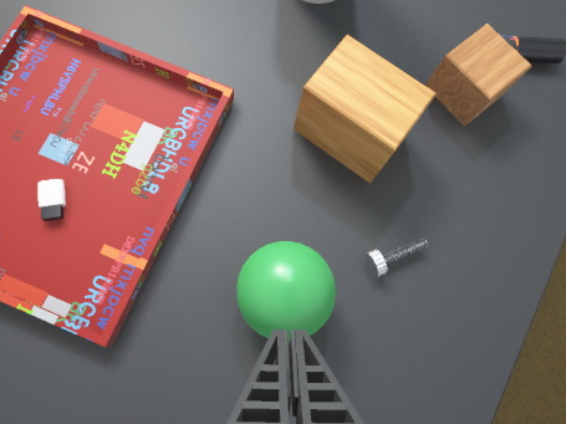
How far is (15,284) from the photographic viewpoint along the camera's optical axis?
0.357 m

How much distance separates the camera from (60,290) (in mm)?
359

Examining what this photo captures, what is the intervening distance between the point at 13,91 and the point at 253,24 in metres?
0.205

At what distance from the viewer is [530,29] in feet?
1.499

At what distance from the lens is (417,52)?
1.445ft

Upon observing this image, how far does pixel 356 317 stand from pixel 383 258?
4.8 centimetres

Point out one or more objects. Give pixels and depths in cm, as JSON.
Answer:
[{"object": "tray", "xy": [76, 134], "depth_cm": 39.1}, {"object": "bolt", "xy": [391, 256], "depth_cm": 37.6}, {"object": "cube", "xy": [477, 73], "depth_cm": 38.3}, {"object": "battery", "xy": [539, 49], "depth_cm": 42.8}, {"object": "ball", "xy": [285, 289], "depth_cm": 30.9}, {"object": "plug", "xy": [51, 199], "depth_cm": 36.5}]

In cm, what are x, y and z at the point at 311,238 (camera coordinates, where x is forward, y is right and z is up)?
(38.7, 2.2, -2.0)

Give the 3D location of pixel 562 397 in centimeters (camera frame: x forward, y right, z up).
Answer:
(112.6, 61.3, -40.5)

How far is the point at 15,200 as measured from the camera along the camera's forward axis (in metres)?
0.373

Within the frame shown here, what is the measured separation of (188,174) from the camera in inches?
14.77

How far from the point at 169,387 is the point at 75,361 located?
68mm

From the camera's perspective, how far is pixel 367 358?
14.44 inches

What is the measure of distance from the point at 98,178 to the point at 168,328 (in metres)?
0.126

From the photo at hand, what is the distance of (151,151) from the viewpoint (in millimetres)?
392
